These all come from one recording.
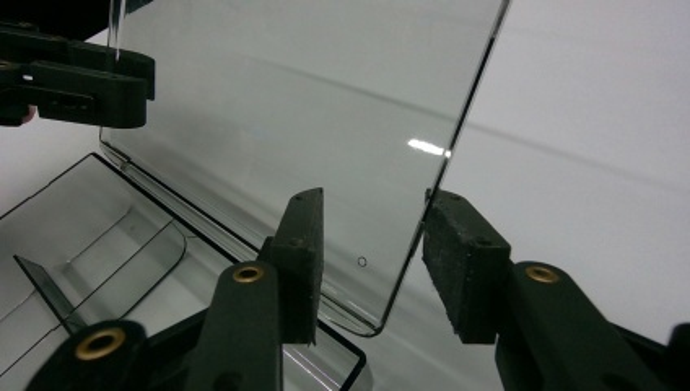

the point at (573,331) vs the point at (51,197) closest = The point at (573,331)
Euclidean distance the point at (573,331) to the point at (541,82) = 0.219 m
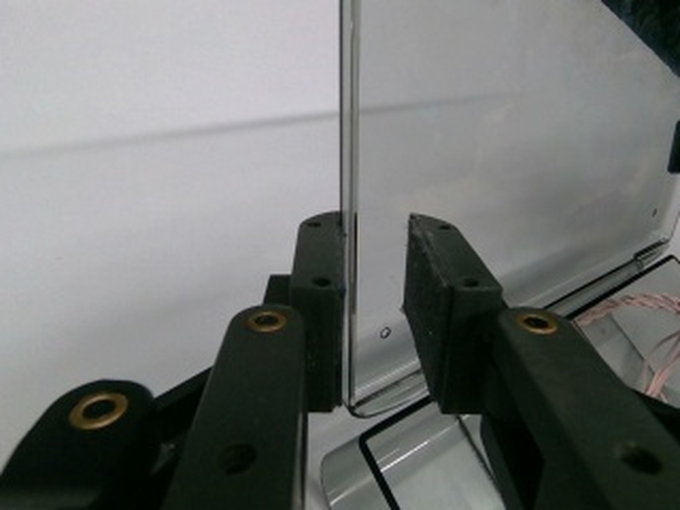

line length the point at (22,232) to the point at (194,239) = 0.056 m
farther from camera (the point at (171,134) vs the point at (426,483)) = The point at (171,134)
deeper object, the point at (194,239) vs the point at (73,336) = The point at (194,239)
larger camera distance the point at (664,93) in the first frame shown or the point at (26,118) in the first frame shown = The point at (664,93) in the first frame shown
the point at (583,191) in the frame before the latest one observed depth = 0.176 m
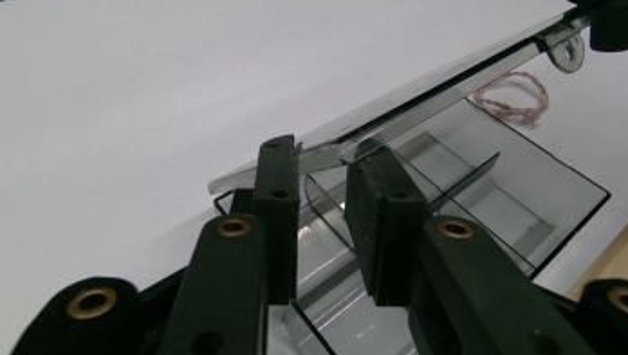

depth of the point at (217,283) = 0.053 m
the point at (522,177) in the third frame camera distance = 0.261 m
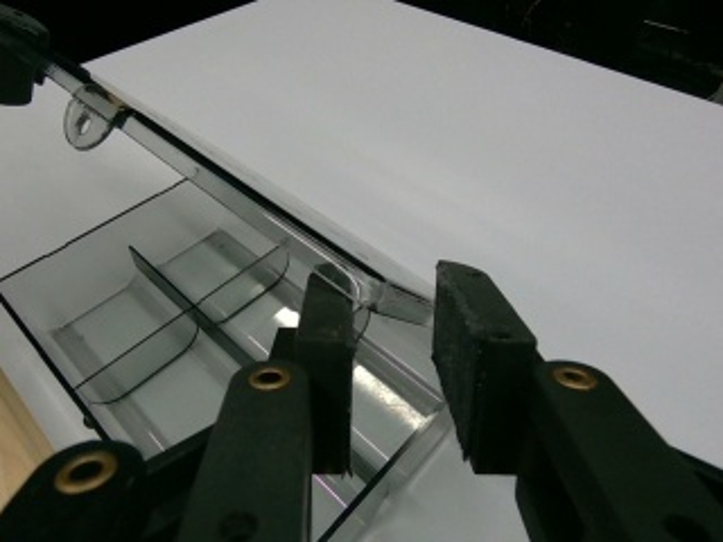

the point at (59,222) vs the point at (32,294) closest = The point at (32,294)
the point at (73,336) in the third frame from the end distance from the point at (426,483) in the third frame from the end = 0.127 m
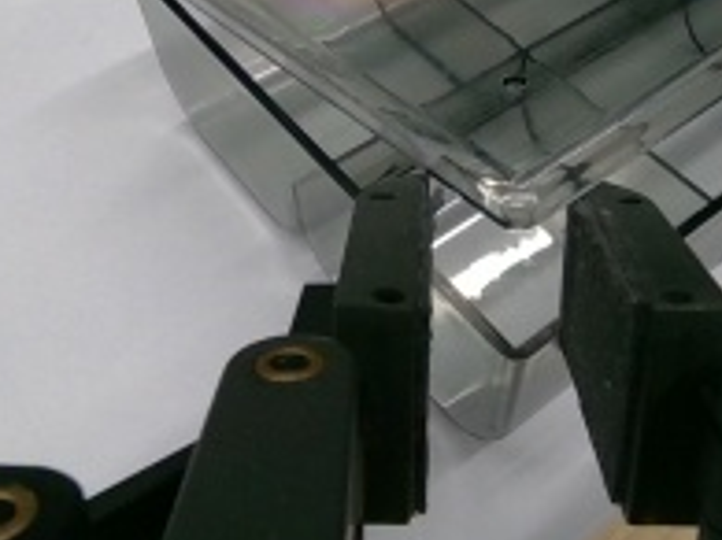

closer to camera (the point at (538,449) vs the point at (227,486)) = The point at (227,486)
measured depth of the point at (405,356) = 0.074 m
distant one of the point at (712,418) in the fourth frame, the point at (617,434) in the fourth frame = The point at (712,418) in the fourth frame
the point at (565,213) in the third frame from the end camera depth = 0.250 m
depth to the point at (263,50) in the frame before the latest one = 0.470 m
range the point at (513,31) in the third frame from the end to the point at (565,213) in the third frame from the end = 0.258 m
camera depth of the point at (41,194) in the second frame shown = 0.167 m
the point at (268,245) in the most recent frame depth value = 0.182 m
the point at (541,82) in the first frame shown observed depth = 0.229 m
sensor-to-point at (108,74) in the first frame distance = 0.159 m
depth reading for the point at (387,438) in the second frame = 0.162 m
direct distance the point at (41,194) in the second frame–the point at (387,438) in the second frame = 0.152 m
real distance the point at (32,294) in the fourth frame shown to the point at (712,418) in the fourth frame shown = 0.317 m
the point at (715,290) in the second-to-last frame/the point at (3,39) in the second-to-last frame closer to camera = The point at (3,39) in the second-to-last frame
